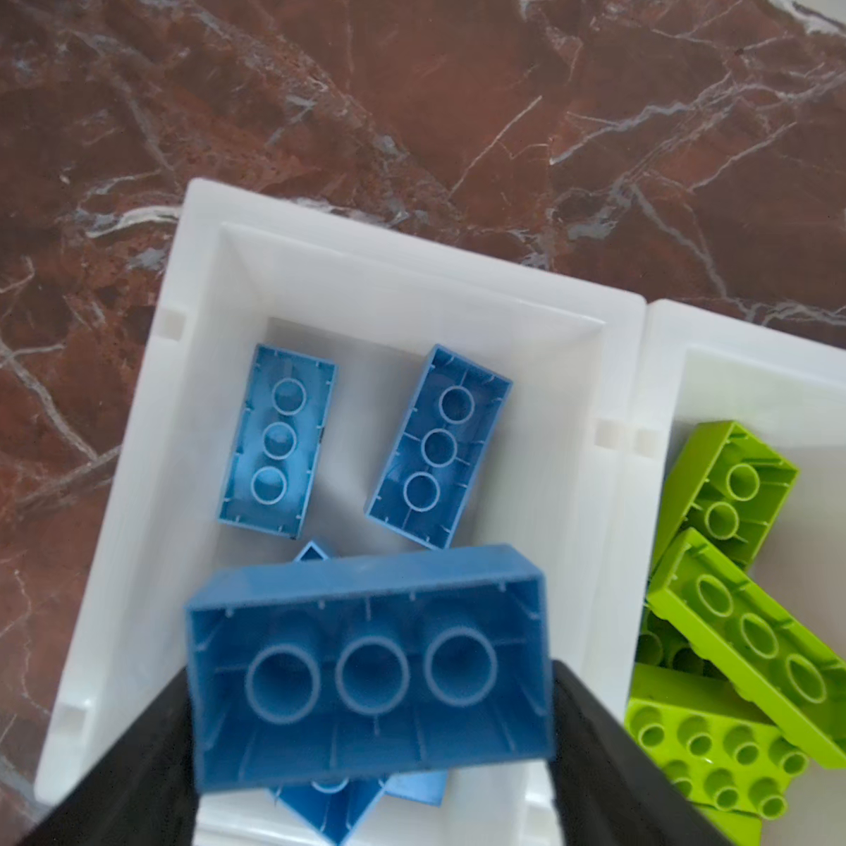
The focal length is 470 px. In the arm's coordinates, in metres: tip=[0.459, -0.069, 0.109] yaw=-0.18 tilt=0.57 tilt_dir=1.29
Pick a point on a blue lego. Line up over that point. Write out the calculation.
Blue lego: pixel (369, 660)
Going straight down, the gripper lands at: (369, 695)
Gap right in the image ≈ 0.000 m
Gap up in the image ≈ 0.007 m
Image right, in the arm's axes = (cos(yaw), sin(yaw)) = (cos(-0.18), sin(-0.18)) = (0.984, -0.179)
Image up, in the arm's axes = (-sin(yaw), cos(yaw)) = (0.179, 0.984)
Move = gap right × image right + gap up × image up = 0.000 × (0.984, -0.179) + 0.007 × (0.179, 0.984) = (0.001, 0.007) m
New position = tip + move = (0.459, -0.069) + (0.001, 0.007) = (0.460, -0.062) m
Length of the move = √(0.001² + 0.007²) = 0.007 m
Lined up before the move (within 0.02 m)? 0.007 < 0.02, so yes
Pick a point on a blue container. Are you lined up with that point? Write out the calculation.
Blue container: pixel (168, 409)
Going straight down, the gripper lands at: (369, 695)
Gap right in the image ≈ -0.047 m
Gap up in the image ≈ 0.055 m
Image right, in the arm's axes = (cos(yaw), sin(yaw)) = (cos(-0.18), sin(-0.18)) = (0.984, -0.179)
Image up, in the arm's axes = (-sin(yaw), cos(yaw)) = (0.179, 0.984)
Move = gap right × image right + gap up × image up = -0.047 × (0.984, -0.179) + 0.055 × (0.179, 0.984) = (-0.036, 0.063) m
New position = tip + move = (0.459, -0.069) + (-0.036, 0.063) = (0.423, -0.006) m
Length of the move = √((-0.036)² + 0.063²) = 0.073 m
Lined up (within 0.02 m)? 0.073 ≥ 0.02, so no
